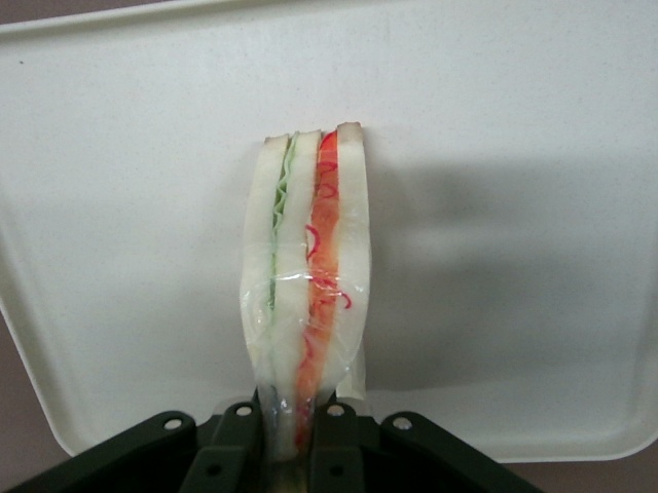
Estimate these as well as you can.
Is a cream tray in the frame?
Yes.

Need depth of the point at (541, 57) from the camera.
Roughly 17.8cm.

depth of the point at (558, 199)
Roughly 19.8cm.

